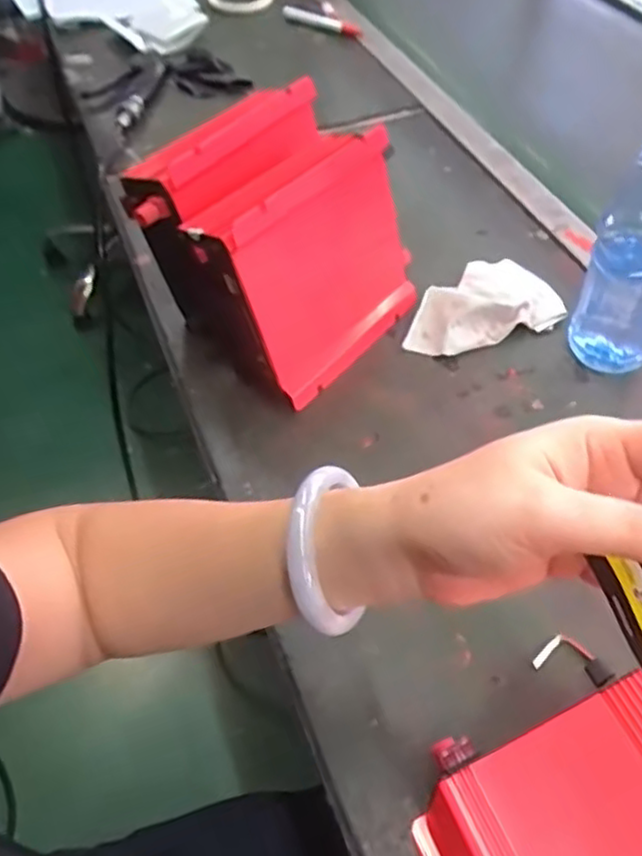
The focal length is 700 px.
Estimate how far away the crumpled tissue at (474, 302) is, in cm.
65.9
